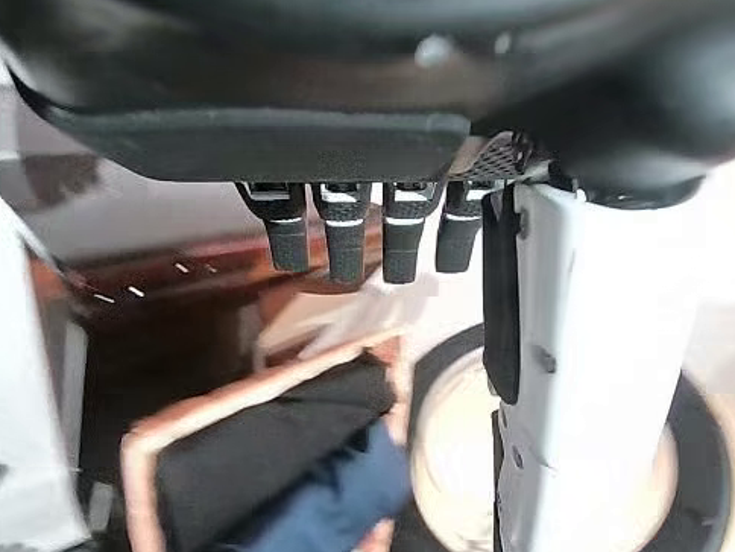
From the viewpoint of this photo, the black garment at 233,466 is 33.9 cm away.
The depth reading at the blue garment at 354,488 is 40.4 cm.
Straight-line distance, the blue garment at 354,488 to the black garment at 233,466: 11.2 cm.
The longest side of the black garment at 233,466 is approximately 19.4 cm.
